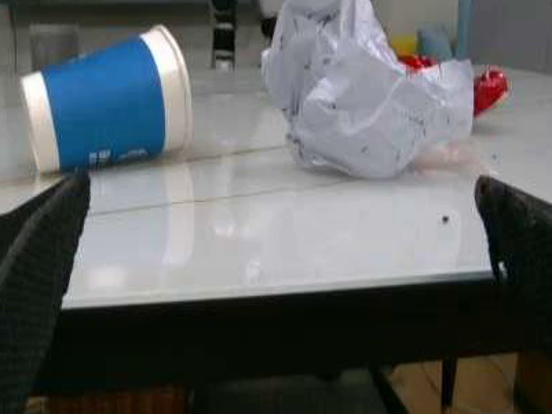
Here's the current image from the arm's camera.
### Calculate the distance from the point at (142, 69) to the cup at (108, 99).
1.3 in

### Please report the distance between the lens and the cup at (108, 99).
12.7 in

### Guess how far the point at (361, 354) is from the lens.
9.3 in

